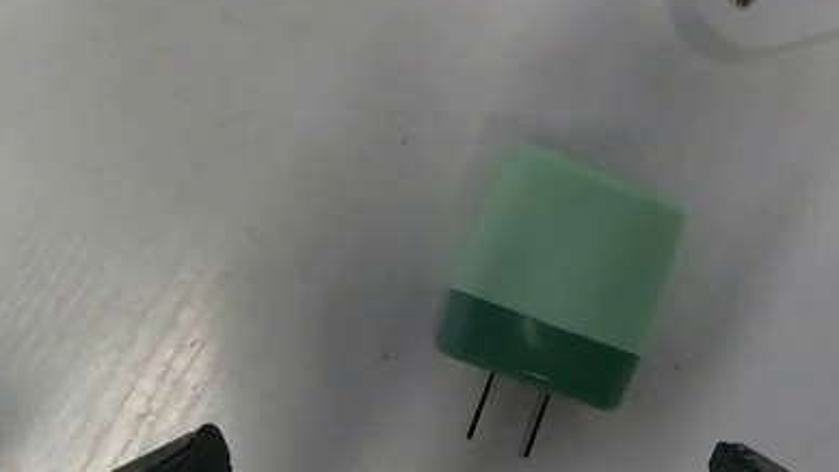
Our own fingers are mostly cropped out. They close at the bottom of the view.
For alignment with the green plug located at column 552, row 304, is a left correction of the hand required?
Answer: No.
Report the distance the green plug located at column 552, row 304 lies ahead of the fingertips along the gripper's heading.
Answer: 0.032m.
